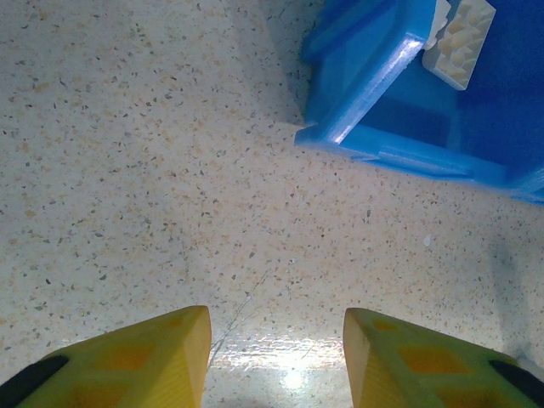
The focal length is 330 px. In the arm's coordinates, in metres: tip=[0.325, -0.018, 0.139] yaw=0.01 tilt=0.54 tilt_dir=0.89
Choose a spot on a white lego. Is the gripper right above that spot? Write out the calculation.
White lego: at (461, 43)
Where the gripper would land: (206, 244)
Offset right in the picture ≈ 0.175 m
Offset up in the picture ≈ 0.137 m
Picture right, in the arm's axes = (cos(yaw), sin(yaw)) = (cos(0.01), sin(0.01)) = (1.000, 0.010)
Picture up, in the arm's axes = (-sin(yaw), cos(yaw)) = (-0.010, 1.000)
Move = offset right × picture right + offset up × picture up = 0.175 × (1.000, 0.010) + 0.137 × (-0.010, 1.000) = (0.174, 0.139) m
New position = tip + move = (0.325, -0.018) + (0.174, 0.139) = (0.499, 0.121) m
Length of the move = √(0.174² + 0.139²) = 0.223 m
Lined up (within 0.02 m)? 0.223 ≥ 0.02, so no
